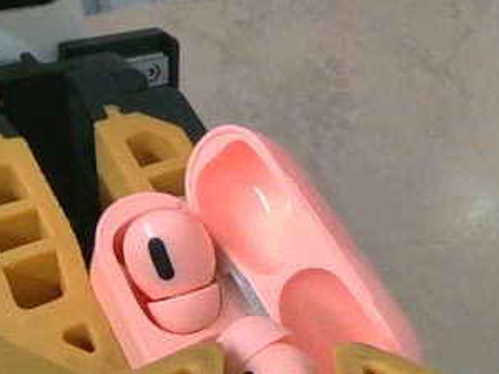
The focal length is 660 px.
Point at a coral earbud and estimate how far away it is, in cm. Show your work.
Location: (170, 258)
Opposite edges: (148, 214), (204, 327)
Size in the image = sqrt((204 - 148)**2 + (327 - 214)**2) = 126 px
Actual size ~ 2.2 cm
Depth = focal length * actual size / size in the image = 660 * 2.2 / 126 = 11.5 cm
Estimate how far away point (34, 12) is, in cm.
16.6
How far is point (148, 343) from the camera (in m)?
0.111
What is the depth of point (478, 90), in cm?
57.8
